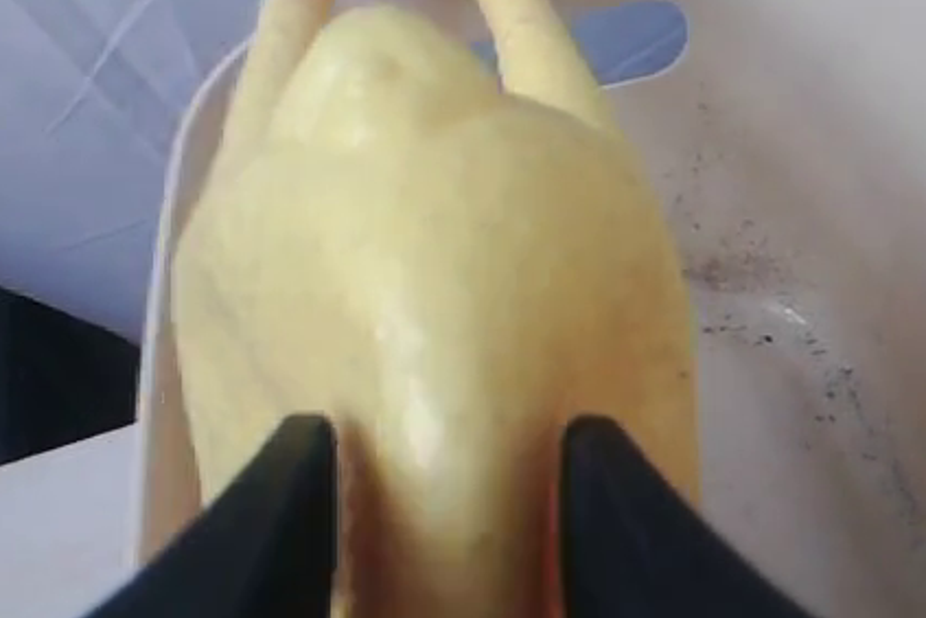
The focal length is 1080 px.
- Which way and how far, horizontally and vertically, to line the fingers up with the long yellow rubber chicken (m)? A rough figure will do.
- left by 0.00 meters and up by 0.03 meters
